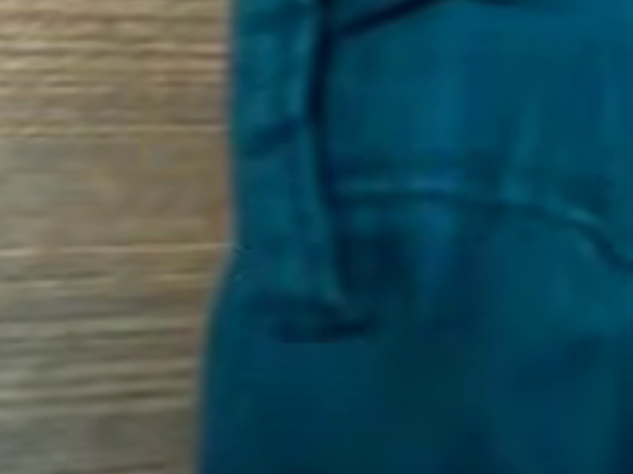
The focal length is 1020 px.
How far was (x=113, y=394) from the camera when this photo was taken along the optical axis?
0.11 meters

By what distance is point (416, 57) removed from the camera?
0.13 meters

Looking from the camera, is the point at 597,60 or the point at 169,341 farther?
the point at 597,60

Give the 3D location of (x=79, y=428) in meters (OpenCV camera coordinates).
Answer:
(-0.027, 0.022, 0.112)

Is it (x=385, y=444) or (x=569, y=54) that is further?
(x=569, y=54)

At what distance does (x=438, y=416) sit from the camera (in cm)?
12.0

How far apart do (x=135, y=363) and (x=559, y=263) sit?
5.4 centimetres

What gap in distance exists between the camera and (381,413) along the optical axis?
0.391 ft

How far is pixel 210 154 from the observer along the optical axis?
4.97 inches

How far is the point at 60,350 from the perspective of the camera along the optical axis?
114 millimetres

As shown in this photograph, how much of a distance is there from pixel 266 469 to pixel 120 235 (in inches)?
1.28

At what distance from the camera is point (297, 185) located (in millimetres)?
125

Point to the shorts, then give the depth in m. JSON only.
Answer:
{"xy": [609, 372], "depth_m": 0.126}

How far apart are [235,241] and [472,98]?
0.119ft

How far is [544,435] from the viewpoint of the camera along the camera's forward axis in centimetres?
12.2

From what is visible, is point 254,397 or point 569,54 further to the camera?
point 569,54

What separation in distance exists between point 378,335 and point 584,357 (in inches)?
1.03

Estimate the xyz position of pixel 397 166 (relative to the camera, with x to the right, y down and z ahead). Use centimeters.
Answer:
(1.0, -0.9, 12.7)
